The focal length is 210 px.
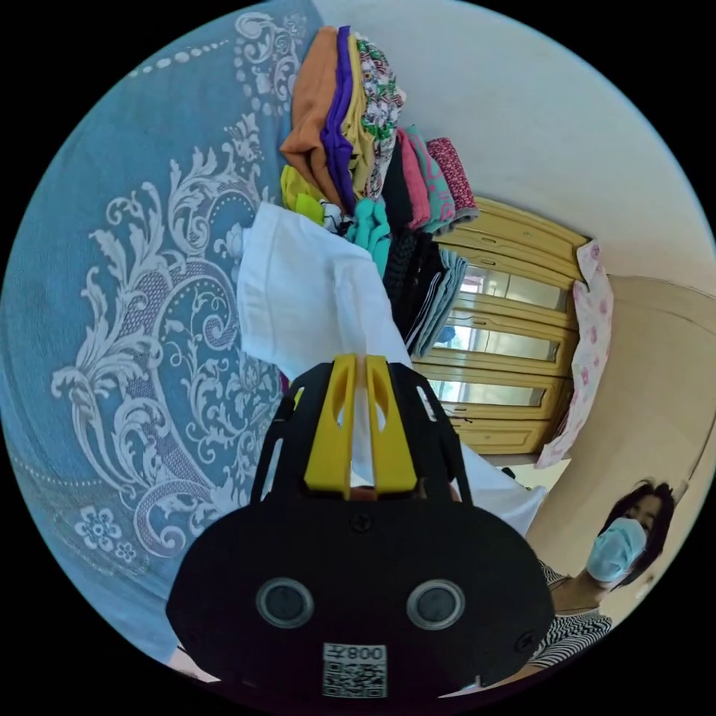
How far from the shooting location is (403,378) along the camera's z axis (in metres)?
0.103

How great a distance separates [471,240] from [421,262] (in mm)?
618

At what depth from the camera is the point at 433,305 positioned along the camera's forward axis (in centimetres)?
58.3

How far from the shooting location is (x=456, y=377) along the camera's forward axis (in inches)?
45.49

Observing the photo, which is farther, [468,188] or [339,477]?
[468,188]

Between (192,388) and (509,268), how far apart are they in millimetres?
1321

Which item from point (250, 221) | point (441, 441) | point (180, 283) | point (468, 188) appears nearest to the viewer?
point (441, 441)

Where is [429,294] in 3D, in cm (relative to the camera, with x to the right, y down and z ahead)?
(20.5, -20.6, 58.0)

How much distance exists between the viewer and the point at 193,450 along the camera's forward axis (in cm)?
13.1

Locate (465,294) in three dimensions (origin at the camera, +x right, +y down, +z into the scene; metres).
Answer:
(0.561, -0.371, 1.001)

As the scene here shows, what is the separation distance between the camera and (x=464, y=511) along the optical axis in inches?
1.87

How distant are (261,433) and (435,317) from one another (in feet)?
1.821

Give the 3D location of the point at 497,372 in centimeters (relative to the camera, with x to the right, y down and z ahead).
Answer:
(83.2, 4.7, 111.3)

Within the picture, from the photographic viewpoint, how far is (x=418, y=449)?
0.071 metres

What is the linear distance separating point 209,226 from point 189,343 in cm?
9.1

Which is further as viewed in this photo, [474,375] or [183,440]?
[474,375]

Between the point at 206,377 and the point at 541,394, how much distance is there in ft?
5.638

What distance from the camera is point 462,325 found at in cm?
105.4

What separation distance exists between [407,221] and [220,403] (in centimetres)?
64.1

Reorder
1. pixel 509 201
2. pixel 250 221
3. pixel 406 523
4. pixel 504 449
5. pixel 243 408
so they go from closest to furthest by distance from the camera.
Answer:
pixel 406 523, pixel 250 221, pixel 243 408, pixel 509 201, pixel 504 449

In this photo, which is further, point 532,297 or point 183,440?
point 532,297

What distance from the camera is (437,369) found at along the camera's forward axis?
45.35 inches

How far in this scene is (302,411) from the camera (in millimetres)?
84
